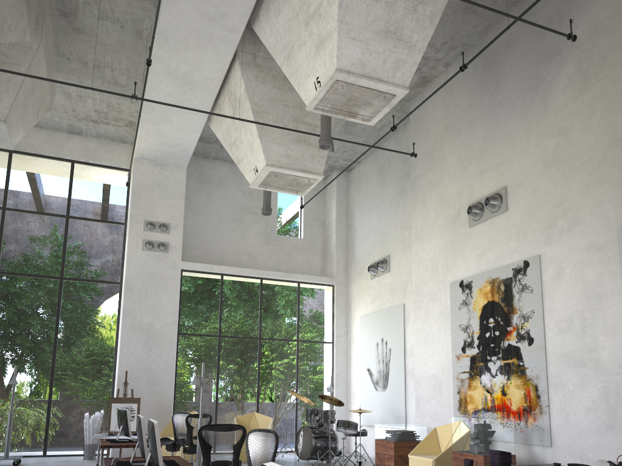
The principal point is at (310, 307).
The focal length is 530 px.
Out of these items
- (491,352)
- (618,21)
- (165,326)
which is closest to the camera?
(618,21)

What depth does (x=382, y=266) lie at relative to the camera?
14065mm

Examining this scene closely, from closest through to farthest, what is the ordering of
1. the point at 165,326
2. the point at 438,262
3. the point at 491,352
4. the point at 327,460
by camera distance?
the point at 491,352, the point at 438,262, the point at 327,460, the point at 165,326

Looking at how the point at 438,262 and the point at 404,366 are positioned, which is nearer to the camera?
the point at 438,262

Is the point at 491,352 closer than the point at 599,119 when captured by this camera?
No

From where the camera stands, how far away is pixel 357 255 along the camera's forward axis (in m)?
15.8

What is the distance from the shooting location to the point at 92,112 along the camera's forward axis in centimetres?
1348

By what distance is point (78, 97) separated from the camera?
1283 centimetres

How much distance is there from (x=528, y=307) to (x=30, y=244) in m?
28.4

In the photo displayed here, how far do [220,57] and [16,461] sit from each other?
928cm

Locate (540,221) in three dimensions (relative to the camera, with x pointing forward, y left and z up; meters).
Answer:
(8.66, -3.73, 1.40)

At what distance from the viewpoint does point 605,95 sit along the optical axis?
303 inches

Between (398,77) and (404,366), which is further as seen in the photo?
(404,366)

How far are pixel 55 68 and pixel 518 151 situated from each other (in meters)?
9.53

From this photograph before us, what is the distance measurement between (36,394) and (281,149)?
5143 centimetres

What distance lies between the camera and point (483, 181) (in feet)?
33.0

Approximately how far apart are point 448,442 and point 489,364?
1566mm

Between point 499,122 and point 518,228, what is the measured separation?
2.14 meters

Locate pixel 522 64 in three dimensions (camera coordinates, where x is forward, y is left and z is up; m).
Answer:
(9.35, -3.70, 4.27)

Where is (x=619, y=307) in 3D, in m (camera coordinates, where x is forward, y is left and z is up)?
(7.23, -4.18, -0.01)

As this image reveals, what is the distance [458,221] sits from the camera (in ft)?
35.0

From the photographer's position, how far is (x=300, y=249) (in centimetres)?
1665

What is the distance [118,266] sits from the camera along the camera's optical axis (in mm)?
32363
